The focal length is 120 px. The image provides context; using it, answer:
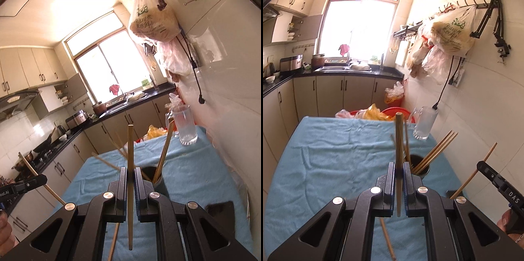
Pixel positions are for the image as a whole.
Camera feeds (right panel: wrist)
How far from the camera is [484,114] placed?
0.436 m

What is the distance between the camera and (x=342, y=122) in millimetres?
576

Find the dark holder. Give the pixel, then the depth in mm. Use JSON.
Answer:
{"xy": [421, 166], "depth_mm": 341}

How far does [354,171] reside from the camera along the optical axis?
377 millimetres

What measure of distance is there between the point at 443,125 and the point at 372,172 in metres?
0.532

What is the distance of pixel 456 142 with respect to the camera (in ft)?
1.995

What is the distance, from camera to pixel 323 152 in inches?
15.88

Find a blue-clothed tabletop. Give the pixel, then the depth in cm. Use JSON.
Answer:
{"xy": [330, 152], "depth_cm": 41.0}

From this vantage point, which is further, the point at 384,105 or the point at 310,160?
the point at 384,105

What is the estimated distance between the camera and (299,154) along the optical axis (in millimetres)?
355

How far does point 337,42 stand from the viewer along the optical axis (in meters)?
1.424

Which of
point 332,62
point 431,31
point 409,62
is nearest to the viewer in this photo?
point 431,31

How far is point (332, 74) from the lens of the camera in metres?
1.203

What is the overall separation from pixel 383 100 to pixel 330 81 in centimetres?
72.0

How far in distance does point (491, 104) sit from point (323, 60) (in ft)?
6.389

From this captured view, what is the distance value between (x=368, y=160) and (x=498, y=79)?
0.626 metres

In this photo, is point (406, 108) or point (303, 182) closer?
point (303, 182)

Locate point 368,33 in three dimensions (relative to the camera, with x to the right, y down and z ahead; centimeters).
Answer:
(-40.3, -150.0, 144.9)

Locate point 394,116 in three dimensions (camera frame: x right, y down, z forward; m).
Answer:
(0.006, -0.115, 1.049)
